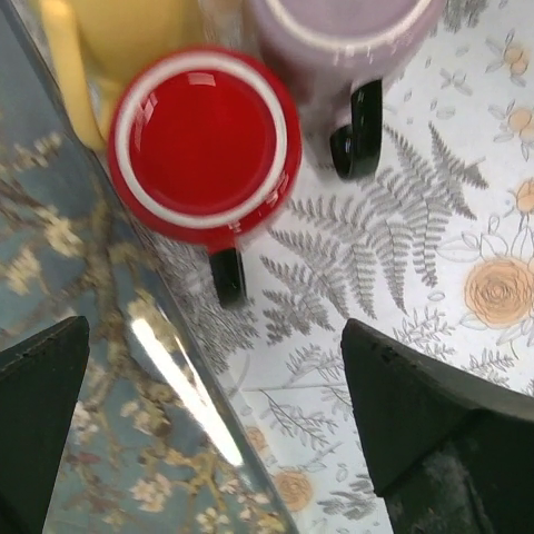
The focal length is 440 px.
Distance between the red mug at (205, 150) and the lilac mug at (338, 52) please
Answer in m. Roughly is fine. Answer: Around 0.06 meters, point to point.
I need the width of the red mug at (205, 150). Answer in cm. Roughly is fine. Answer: Around 8 centimeters, I'd say.
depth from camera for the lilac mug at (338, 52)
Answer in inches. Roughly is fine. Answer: I'd estimate 7 inches.
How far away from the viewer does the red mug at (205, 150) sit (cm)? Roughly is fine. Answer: Somewhere near 18 centimeters.
